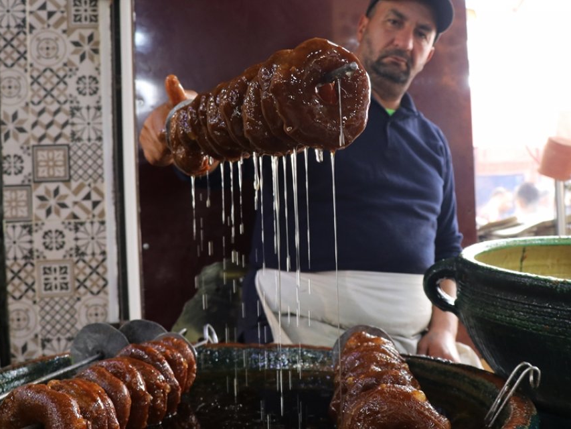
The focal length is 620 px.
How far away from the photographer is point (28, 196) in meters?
2.51

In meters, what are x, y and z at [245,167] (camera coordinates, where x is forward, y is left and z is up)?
(2.30, 0.15, 0.18)

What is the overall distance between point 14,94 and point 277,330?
1.40 metres

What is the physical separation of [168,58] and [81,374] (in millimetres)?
1394

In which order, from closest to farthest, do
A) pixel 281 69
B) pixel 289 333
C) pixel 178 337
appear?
1. pixel 281 69
2. pixel 178 337
3. pixel 289 333

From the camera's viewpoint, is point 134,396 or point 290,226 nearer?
point 134,396

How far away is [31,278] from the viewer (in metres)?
2.55

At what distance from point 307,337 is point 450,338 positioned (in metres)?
0.52

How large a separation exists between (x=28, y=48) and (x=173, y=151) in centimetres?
122

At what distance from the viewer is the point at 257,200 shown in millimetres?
2287

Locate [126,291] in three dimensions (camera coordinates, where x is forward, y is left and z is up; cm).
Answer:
(260, 67, -33)

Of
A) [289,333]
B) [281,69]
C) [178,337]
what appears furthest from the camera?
[289,333]

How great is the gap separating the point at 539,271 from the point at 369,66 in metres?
1.16

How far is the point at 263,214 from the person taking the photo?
89.5 inches

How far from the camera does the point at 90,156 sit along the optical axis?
2.55 m

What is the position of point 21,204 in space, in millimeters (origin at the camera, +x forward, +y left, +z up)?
(2506, 1076, 42)

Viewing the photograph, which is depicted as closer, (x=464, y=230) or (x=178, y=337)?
(x=178, y=337)

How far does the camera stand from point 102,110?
2.53 metres

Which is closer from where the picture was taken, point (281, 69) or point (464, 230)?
point (281, 69)

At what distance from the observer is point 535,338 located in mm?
934

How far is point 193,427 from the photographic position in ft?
4.01

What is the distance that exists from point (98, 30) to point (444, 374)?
195 cm

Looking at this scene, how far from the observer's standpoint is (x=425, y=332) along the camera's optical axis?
7.55 feet
